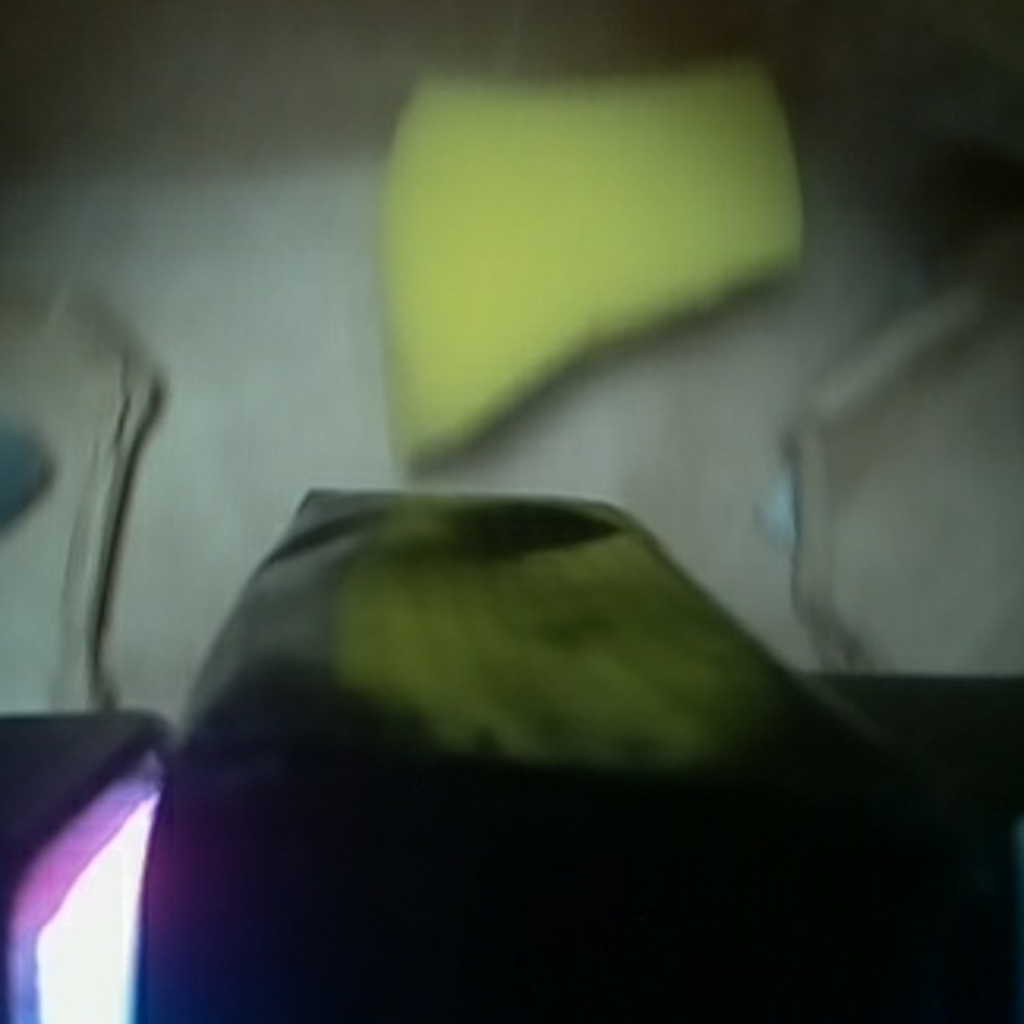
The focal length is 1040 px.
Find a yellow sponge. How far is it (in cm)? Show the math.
Location: (587, 228)
Edges: (383, 275), (801, 248)
Apparent span = √((801 - 383)² + (275 - 248)²) = 419 px
Physical span ≈ 5.1 cm
Depth = focal length · physical span / apparent span = 1040 · 5.1 / 419 = 12.7 cm
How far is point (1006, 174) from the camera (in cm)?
14.8
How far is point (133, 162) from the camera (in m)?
0.149
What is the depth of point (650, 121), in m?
0.126
